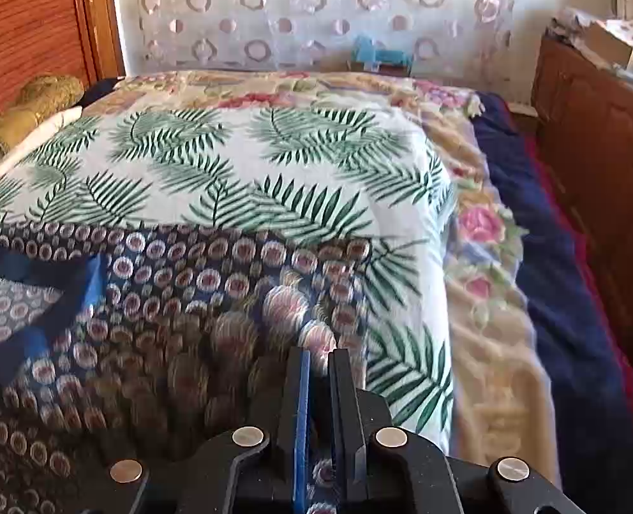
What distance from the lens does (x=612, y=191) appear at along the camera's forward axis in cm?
113.9

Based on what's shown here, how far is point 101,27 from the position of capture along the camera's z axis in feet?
5.872

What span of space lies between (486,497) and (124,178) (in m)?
0.439

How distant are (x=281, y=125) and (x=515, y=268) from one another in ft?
1.539

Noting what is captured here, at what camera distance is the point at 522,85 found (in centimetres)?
181.0

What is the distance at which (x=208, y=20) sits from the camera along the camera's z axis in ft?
6.125

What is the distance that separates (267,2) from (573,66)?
1.536 m

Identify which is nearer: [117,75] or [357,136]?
[357,136]

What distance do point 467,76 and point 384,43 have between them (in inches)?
18.48

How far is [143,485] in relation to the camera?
0.203 feet

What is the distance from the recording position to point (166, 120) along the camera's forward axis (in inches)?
19.95

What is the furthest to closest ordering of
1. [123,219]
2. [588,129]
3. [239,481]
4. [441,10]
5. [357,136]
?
[441,10] > [588,129] > [357,136] > [123,219] > [239,481]

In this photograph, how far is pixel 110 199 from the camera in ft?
1.225

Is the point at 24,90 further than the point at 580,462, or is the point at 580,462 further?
the point at 24,90

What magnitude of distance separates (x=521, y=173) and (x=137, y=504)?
1.043m

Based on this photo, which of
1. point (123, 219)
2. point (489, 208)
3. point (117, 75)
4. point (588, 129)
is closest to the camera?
point (123, 219)

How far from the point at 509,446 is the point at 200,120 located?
583 millimetres

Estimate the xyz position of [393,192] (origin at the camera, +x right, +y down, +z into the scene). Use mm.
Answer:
(69, -58, 354)

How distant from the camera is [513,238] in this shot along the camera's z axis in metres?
0.715

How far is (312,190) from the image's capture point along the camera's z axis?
0.367 m

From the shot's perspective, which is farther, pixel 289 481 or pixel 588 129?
pixel 588 129

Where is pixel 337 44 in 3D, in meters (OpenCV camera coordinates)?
(0.112, -1.117, 1.889)

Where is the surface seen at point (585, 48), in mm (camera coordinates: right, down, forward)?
(1173, -920, 1268)
